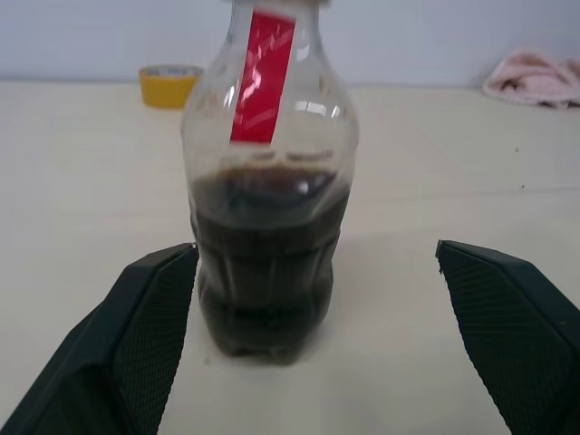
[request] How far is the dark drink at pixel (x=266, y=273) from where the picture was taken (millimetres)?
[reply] 130
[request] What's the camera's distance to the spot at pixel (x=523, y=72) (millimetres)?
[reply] 596
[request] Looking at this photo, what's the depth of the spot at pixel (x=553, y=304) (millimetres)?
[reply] 65
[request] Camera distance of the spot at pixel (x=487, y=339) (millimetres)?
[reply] 79
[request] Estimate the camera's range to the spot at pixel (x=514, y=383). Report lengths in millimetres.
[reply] 70
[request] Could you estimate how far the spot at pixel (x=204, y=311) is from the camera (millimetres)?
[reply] 153
